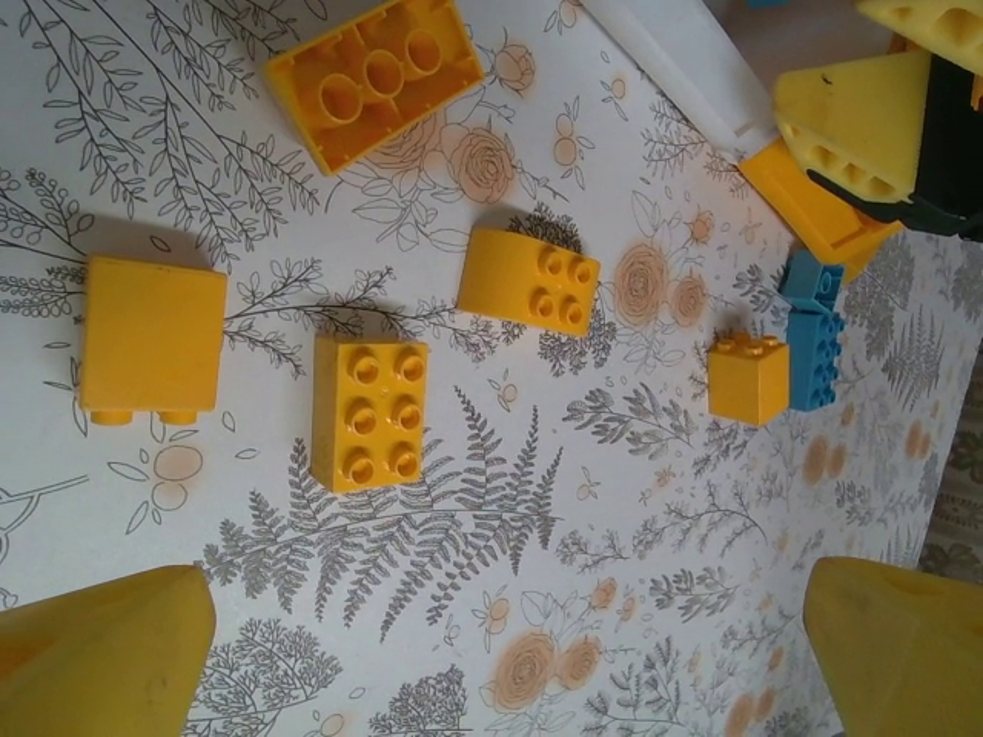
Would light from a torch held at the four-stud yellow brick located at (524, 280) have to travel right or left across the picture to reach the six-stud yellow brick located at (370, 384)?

left

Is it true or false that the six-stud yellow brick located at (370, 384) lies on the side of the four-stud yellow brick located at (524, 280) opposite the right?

true

